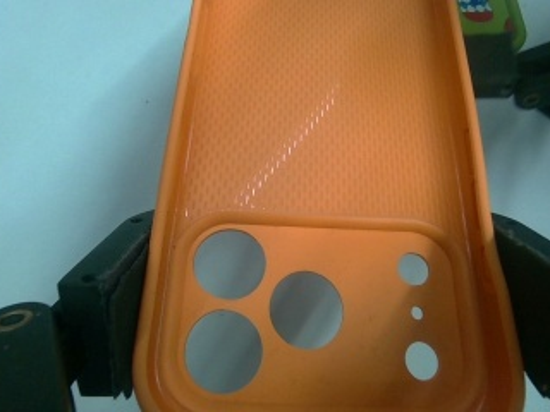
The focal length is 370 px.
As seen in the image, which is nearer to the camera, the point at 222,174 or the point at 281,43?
the point at 222,174

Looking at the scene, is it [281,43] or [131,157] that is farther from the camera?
[131,157]

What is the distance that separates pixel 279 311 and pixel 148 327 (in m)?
0.09

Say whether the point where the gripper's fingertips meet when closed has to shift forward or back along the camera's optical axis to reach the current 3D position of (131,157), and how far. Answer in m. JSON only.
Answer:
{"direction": "forward", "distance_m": 0.059}

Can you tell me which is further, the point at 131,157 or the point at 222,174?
the point at 131,157

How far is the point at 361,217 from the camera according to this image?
9.1cm

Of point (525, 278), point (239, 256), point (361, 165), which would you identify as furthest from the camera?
point (239, 256)

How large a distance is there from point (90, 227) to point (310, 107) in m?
0.11

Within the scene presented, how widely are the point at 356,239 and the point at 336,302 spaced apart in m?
0.08

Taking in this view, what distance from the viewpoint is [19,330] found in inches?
2.37

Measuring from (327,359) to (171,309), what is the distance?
0.04 meters

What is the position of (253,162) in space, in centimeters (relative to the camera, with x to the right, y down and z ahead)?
(-0.5, -1.1, 9.6)

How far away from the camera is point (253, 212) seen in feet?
0.30

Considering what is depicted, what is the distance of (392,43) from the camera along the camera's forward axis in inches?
4.66

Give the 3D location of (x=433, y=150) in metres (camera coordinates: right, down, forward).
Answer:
(0.043, -0.015, 0.099)

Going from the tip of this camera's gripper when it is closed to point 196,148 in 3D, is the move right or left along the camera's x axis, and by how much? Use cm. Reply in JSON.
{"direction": "left", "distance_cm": 3.2}

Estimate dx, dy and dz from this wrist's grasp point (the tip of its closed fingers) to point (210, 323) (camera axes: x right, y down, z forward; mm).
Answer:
(-39, 41, 41)

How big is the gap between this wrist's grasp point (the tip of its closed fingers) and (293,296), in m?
0.06

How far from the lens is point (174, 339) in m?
0.08

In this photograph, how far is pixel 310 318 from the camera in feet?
0.52

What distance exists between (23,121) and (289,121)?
0.14 m

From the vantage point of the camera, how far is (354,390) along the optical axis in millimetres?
79

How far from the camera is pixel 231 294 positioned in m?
0.16

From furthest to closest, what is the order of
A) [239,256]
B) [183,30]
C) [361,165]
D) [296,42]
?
[183,30] → [239,256] → [296,42] → [361,165]

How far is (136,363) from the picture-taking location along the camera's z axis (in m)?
0.07

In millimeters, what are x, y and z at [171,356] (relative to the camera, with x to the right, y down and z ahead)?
(-22, 31, 78)

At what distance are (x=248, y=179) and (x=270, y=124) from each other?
0.056ft
